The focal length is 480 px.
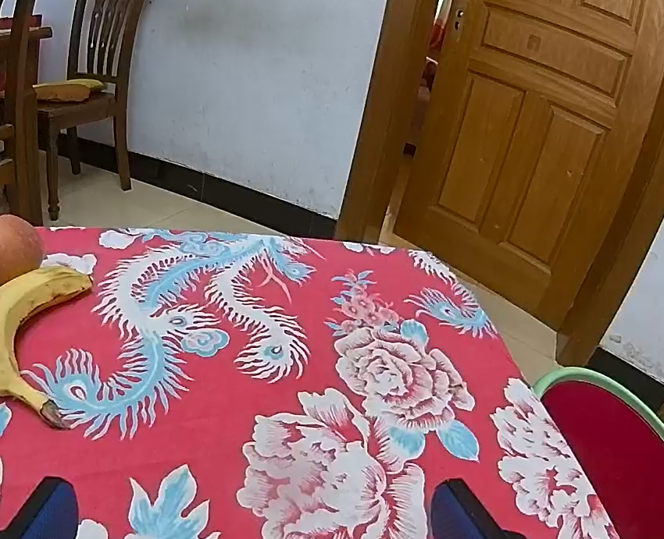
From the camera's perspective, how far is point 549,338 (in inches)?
63.58

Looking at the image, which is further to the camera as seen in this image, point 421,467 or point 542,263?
point 542,263

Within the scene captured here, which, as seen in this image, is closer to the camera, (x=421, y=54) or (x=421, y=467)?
(x=421, y=467)

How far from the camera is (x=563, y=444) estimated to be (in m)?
0.348

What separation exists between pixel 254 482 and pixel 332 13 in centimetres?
149.6

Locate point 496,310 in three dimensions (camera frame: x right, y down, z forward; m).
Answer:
(0.603, 0.130, 1.685)

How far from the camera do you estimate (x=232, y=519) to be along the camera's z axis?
0.757 ft

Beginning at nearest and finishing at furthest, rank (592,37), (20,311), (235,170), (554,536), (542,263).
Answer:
(554,536), (20,311), (592,37), (542,263), (235,170)

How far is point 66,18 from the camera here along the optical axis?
5.755ft

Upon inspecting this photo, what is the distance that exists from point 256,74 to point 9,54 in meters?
0.880

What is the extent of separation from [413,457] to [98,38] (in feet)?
6.521

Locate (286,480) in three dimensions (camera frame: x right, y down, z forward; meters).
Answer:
(-0.025, 0.124, 0.263)

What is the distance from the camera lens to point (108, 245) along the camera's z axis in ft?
1.466

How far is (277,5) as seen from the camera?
1460mm

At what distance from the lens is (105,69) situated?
1680 millimetres

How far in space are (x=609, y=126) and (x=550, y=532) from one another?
1.505m

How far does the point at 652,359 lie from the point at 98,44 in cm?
234.8

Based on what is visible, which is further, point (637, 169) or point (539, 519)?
point (637, 169)

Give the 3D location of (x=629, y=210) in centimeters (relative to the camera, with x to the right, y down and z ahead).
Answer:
(94.4, -22.5, 130.9)

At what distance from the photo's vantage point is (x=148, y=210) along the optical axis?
1760 mm

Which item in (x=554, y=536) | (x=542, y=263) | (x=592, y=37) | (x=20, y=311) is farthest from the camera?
(x=542, y=263)

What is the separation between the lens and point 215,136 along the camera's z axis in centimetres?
176.4

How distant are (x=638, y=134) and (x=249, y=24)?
4.412ft
